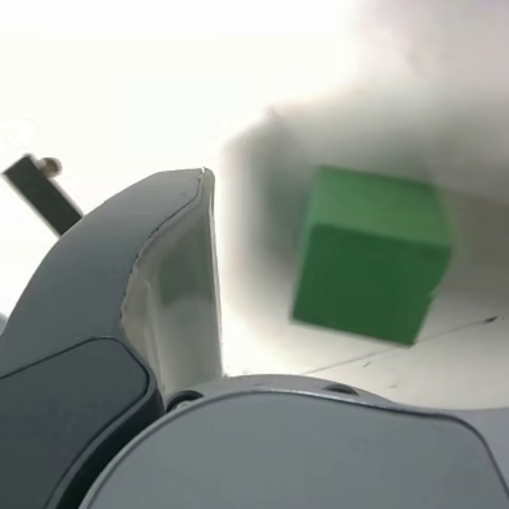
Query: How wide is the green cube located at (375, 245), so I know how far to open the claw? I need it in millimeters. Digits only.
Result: 40
